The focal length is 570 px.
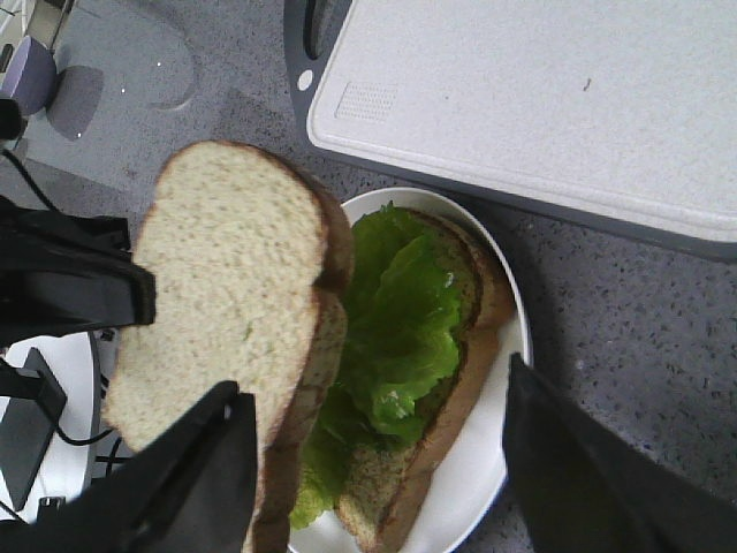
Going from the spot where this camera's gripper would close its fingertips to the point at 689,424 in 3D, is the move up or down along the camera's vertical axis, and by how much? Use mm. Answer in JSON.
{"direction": "down", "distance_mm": 22}

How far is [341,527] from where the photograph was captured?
10.68 inches

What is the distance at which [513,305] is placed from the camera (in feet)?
0.78

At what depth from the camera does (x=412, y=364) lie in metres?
0.22

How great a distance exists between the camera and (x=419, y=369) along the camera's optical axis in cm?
21.9

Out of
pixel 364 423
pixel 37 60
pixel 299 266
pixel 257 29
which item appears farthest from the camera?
pixel 37 60

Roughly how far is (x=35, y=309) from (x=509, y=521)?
214 mm

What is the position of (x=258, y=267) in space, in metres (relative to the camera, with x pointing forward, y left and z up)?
(0.195, 0.037, -0.002)

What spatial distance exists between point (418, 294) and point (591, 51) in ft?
0.43

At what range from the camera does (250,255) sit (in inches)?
7.78

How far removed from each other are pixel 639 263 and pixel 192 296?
17.0cm

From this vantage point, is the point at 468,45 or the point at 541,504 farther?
the point at 468,45

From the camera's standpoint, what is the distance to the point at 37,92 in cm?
89.1

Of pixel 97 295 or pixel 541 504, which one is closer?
pixel 541 504

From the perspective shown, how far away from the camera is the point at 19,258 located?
23.4cm

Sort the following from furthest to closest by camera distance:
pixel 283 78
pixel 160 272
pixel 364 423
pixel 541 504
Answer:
pixel 283 78 > pixel 364 423 > pixel 160 272 > pixel 541 504

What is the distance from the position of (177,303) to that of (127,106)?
51.6cm

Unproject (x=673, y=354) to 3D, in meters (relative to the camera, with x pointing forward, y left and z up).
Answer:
(0.202, -0.109, -0.032)

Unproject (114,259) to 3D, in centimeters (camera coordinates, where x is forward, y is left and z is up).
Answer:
(24.3, 10.7, 0.1)

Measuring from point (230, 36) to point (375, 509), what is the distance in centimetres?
43.4

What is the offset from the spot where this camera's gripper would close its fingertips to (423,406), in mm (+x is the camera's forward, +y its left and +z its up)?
(115, -21, -26)

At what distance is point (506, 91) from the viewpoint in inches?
10.94

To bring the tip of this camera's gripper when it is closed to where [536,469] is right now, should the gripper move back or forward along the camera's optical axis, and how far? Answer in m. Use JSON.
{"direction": "back", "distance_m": 0.020}

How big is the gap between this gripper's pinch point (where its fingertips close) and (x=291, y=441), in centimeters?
8.2

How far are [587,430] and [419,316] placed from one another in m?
0.14

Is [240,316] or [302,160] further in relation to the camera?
[302,160]

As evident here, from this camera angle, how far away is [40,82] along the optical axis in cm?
88.9
